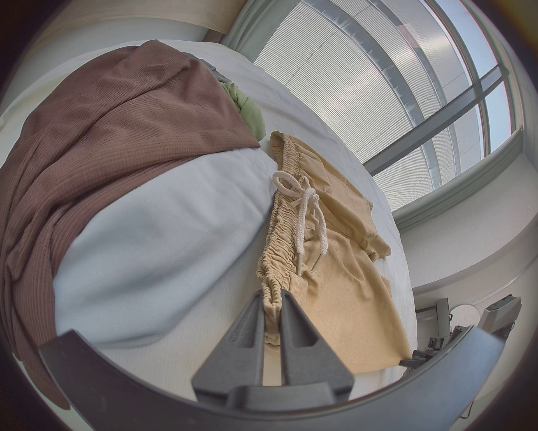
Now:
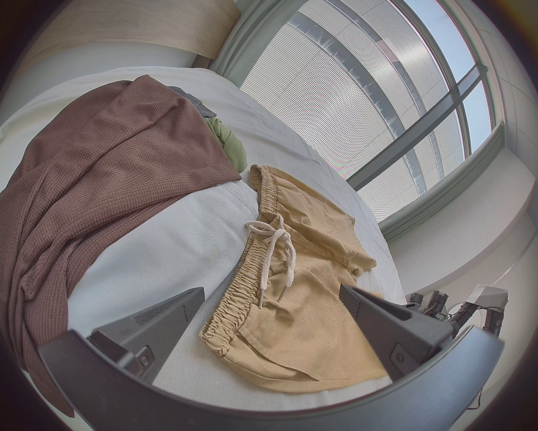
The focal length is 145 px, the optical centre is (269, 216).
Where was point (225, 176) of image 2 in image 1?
[243, 140]
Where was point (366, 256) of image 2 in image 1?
[383, 241]
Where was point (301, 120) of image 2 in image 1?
[318, 98]
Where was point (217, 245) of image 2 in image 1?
[232, 215]
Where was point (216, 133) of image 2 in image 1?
[232, 97]
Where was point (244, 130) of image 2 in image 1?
[260, 102]
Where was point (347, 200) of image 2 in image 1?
[363, 184]
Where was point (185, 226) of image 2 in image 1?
[196, 189]
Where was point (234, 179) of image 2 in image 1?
[252, 146]
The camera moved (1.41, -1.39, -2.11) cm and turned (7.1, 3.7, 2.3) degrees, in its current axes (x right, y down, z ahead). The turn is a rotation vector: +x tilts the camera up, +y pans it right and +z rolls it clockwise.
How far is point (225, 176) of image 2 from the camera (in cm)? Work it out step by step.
In image 1: (243, 140)
Lens distortion: too large to triangulate
Estimated depth ≈ 18.7 cm
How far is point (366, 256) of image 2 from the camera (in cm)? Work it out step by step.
In image 1: (383, 241)
Lens distortion: too large to triangulate
Estimated depth ≈ 37.0 cm
